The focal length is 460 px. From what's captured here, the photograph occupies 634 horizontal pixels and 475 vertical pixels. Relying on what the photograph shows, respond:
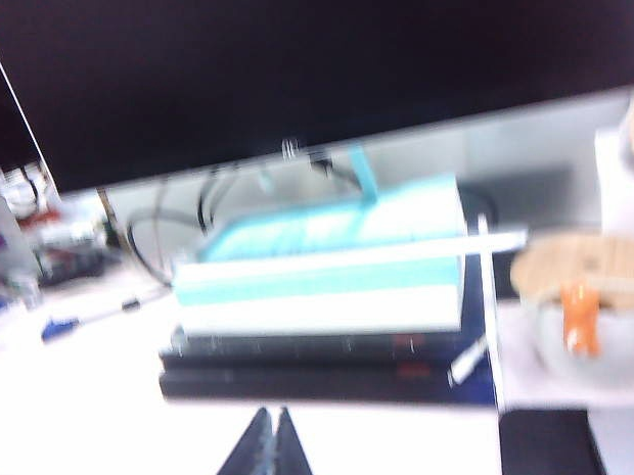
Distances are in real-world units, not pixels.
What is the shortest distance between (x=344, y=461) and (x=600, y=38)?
348mm

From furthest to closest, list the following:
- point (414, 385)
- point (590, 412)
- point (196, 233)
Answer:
point (196, 233)
point (414, 385)
point (590, 412)

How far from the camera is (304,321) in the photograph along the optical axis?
15.50 inches

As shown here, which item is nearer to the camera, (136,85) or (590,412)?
(590,412)

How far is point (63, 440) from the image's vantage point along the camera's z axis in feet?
1.369

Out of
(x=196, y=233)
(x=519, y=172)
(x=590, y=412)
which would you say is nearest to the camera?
(x=590, y=412)

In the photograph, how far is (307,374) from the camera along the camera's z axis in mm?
378

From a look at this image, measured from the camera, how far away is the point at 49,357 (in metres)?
0.563

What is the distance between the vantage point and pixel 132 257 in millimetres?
776

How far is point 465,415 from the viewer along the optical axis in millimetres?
342

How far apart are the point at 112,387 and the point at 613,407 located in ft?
1.434

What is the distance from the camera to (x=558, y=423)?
313 mm

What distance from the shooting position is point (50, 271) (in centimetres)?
75.9

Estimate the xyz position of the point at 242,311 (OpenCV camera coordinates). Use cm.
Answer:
(-6.5, 6.5, 41.1)

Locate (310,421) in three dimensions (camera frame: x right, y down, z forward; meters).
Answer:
(-0.005, 0.147, 0.372)

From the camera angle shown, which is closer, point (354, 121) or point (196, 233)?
point (354, 121)

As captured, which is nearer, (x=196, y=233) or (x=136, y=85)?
(x=136, y=85)

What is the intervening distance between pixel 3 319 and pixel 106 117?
1.435ft

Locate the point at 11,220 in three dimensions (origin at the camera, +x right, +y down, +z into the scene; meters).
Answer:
(-0.485, -0.028, 0.746)

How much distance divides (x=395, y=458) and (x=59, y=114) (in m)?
0.418

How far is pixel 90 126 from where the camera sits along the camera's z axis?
1.452 ft

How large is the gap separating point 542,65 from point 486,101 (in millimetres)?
44

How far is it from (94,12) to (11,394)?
15.80 inches
